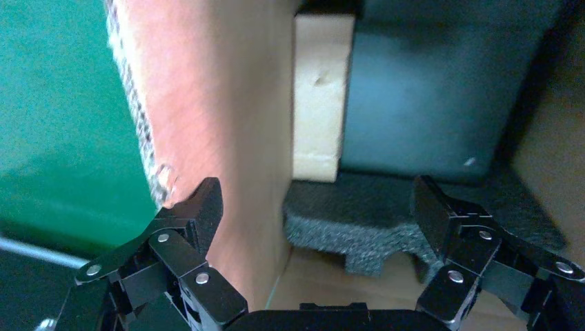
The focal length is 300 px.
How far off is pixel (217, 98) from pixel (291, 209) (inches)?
6.4

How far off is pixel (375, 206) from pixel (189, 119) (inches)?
8.4

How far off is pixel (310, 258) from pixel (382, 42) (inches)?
9.5

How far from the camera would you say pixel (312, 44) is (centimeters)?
26.3

